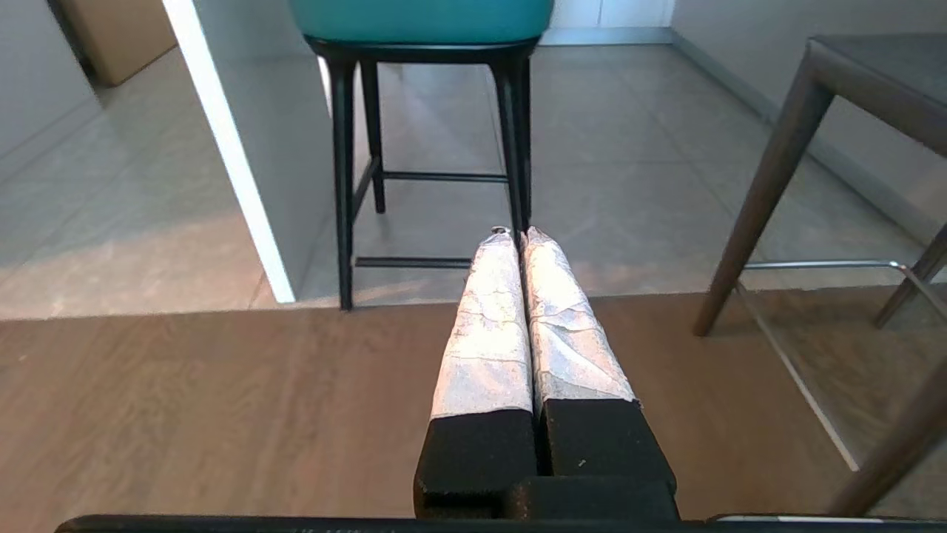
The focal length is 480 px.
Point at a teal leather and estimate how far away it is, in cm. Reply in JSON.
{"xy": [432, 27], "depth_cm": 64.4}
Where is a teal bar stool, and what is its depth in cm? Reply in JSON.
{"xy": [359, 32], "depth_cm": 65.5}
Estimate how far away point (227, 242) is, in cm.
121.6
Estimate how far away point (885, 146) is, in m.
1.224
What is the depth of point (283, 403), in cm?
85.8
